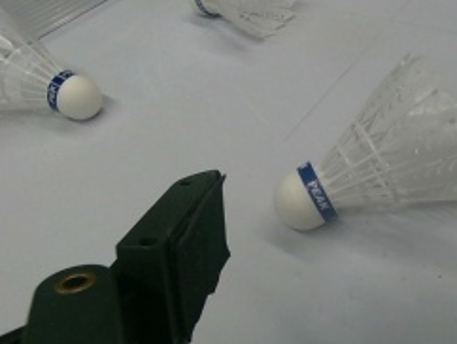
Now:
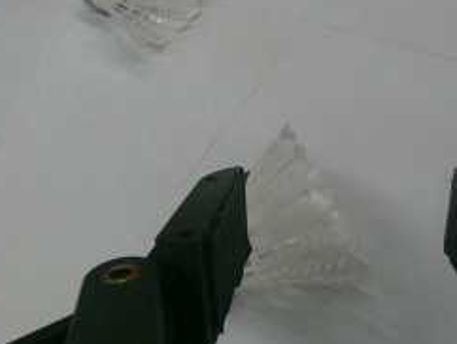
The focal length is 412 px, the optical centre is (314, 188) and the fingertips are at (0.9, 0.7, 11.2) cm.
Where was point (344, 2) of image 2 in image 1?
[425, 7]
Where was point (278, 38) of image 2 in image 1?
[366, 33]
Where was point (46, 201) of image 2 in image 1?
[163, 150]
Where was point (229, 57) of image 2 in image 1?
[323, 46]
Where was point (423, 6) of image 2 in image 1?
out of view
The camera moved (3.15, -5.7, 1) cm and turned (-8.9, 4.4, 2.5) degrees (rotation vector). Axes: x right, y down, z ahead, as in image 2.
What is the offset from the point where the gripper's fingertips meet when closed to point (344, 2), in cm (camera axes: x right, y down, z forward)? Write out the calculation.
Same point in image 1: (425, 7)
Lens distortion: small
Corrected for the turn = (425, 7) rotated by (8.9, -4.4, -2.5) degrees = (390, -76)
Shift in y = -76 − 2 = -78 px
Pixels from centre = -76 − 188 = -264 px
Depth = (focal length × move down − pixels from centre × move ahead) ÷ shift = (412 × (-5.7) − (-264) × 1) ÷ (-78) = (-2348.4 − (-264)) ÷ (-78) = -2084.4 ÷ (-78) = 26.7 cm
Right of the camera = (x − centre x) × depth ÷ focal length = (344 − 314) × 26.7 ÷ 412 = 1.9 cm
Down from the camera = (y − centre y) × depth ÷ focal length = (2 − 188) × 26.7 ÷ 412 = -12.1 cm
Offset = (right, down, depth) − fingertips = (1.9, -12.1, 26.7) − (0.9, 0.7, 11.2) = (1.0, -12.8, 15.5) cm
Between the fingers? no
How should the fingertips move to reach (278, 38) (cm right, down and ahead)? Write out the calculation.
Same point in image 1: (366, 33)
Lens distortion: small
Corrected for the turn = (366, 33) rotated by (8.9, -4.4, -2.5) degrees = (328, -46)
Shift in y = -46 − 38 = -84 px
Pixels from centre = -46 − 188 = -234 px
Depth = (focal length × move down − pixels from centre × move ahead) ÷ shift = (412 × (-5.7) − (-234) × 1) ÷ (-84) = (-2348.4 − (-234)) ÷ (-84) = -2114.4 ÷ (-84) = 25.2 cm
Right of the camera = (x − centre x) × depth ÷ focal length = (278 − 314) × 25.2 ÷ 412 = -2.2 cm
Down from the camera = (y − centre y) × depth ÷ focal length = (38 − 188) × 25.2 ÷ 412 = -9.2 cm
Offset = (right, down, depth) − fingertips = (-2.2, -9.2, 25.2) − (0.9, 0.7, 11.2) = (-3.1, -9.9, 14.0) cm
Between the fingers? no
